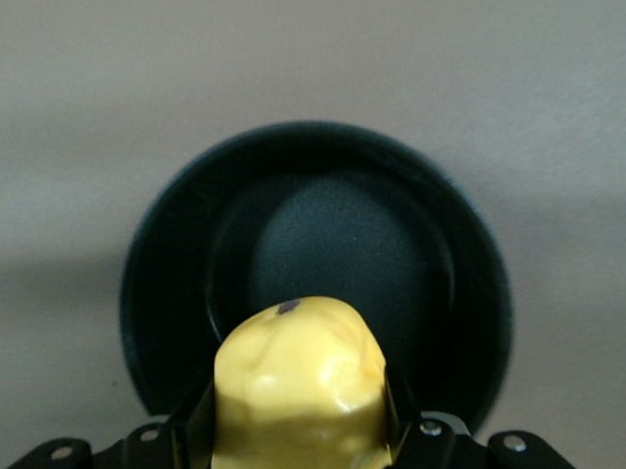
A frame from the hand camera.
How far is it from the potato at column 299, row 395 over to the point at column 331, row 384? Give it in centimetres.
1.0 cm

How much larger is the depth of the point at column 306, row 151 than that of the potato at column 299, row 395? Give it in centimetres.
11.1 cm

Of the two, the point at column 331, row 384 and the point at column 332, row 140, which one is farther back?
the point at column 332, row 140

